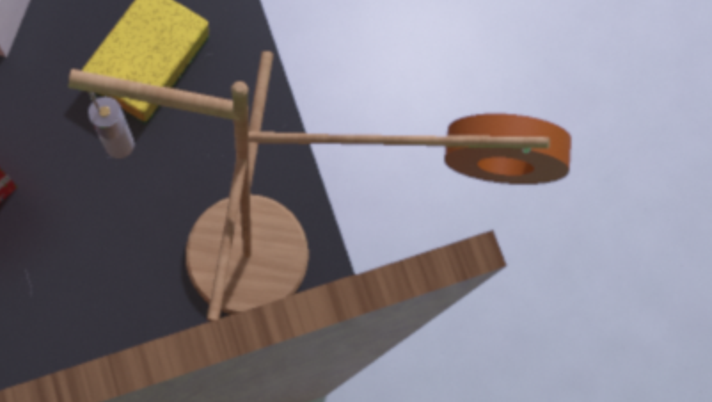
Query: How far does the camera sit from the sponge @ <150, 47> in cm? No need to be exact.
Result: Roughly 94 cm.
Query: I want to know how far the surface at <460, 143> is from the camera. Use cm. No need to be exact.
Result: Approximately 52 cm.
Query: How much farther from the viewer is the surface at <583, 379> than the surface at <36, 121> in cm? No need to be exact.
Result: Just about 90 cm.
Query: Which sits closer to the camera, the surface at <256, 107> or the surface at <654, 351>, in this frame?
Result: That's the surface at <256, 107>.
Query: What is the depth value of the surface at <462, 244> in cm? No need to be exact.
Result: That's 50 cm.
Query: Estimate, in the real 3D scene, the distance from the surface at <654, 351> to the surface at <583, 379>. Use cm. No need to be exact.
Result: I'd say 15 cm.
